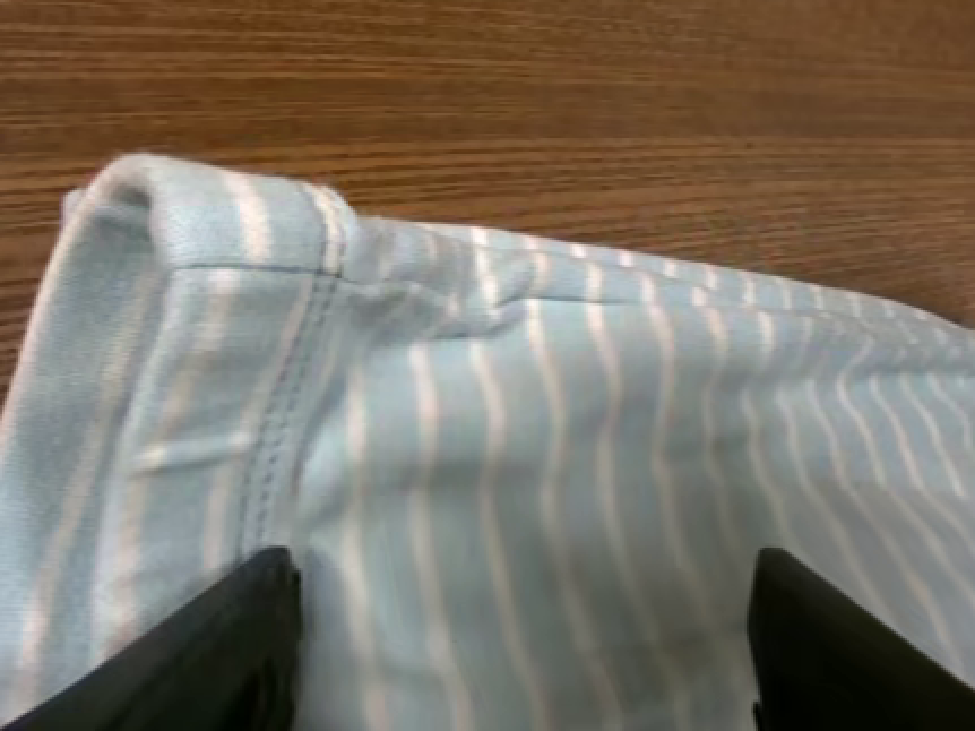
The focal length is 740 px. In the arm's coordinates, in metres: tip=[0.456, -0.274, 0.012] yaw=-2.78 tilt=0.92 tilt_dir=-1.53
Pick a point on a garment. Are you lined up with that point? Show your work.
Garment: at (521, 422)
Spot straight below the gripper: (470, 593)
Offset right in the picture ≈ 0.006 m
Offset up in the picture ≈ 0.027 m
Picture right, in the arm's axes = (cos(yaw), sin(yaw)) = (cos(-2.78), sin(-2.78)) = (-0.935, -0.354)
Picture up, in the arm's axes = (-sin(yaw), cos(yaw)) = (0.354, -0.935)
Move = offset right · picture right + offset up · picture up = 0.006 · (-0.935, -0.354) + 0.027 · (0.354, -0.935) = (0.004, -0.027) m
Goal = tip + move = (0.456, -0.274) + (0.004, -0.027) = (0.460, -0.301) m
Distance to move = √(0.004² + (-0.027)²) = 0.027 m
Lined up (within 0.02 m)? 0.027 ≥ 0.02, so no
